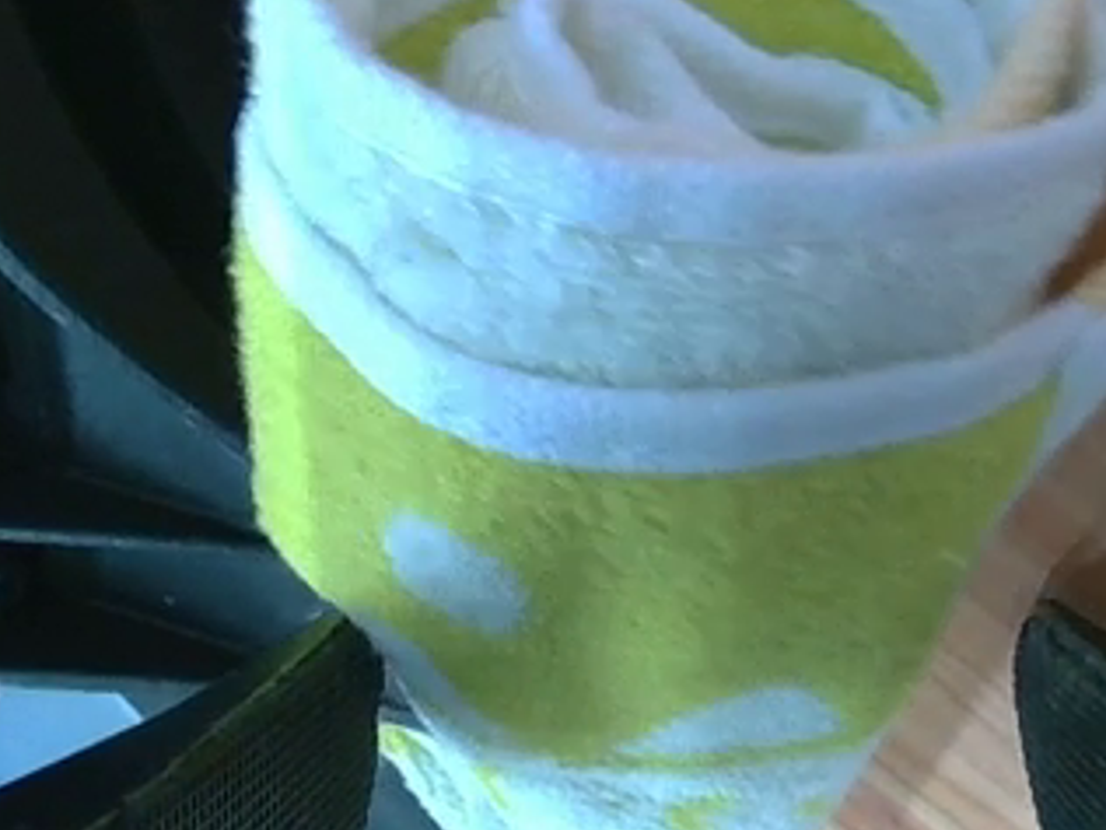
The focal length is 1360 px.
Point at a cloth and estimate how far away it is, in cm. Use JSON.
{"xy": [670, 183], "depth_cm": 8.8}
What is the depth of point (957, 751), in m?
0.169
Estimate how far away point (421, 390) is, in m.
0.104
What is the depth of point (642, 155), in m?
0.089
